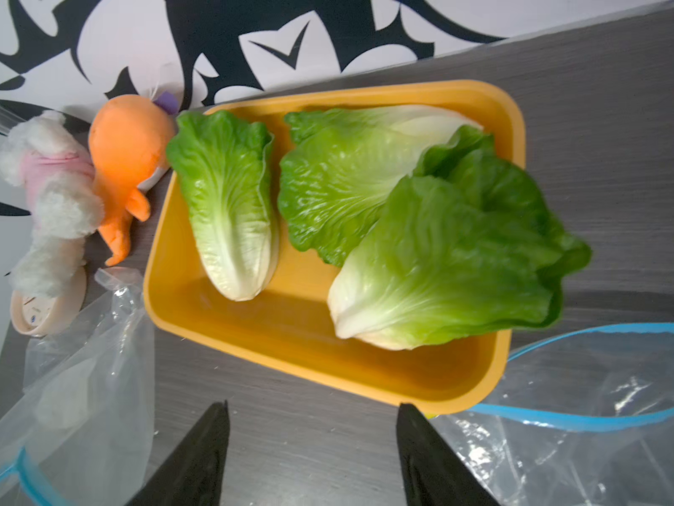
1. Starting from the current fingertip position, how should the arm move in the gripper frame to reach the bagged cabbage at (218, 152)? [centimeters]
9.8 centimetres to the left; 5.0 centimetres up; 21.6 centimetres forward.
2. The gripper needs to line up with the blue strip at (594, 426); what side-to-side move does that take? [centimeters]
19.3 centimetres to the right.
3. Sideways, where's the yellow tray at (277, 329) compared to the fingertips? [centimeters]
4.9 centimetres to the left.
4. How much distance separates the camera from the yellow tray? [centimeters]
31.3 centimetres.
5. For the gripper to line up with the blue strip at (594, 426), what vertical move in the tool frame is needed? [centimeters]
10.2 centimetres down.
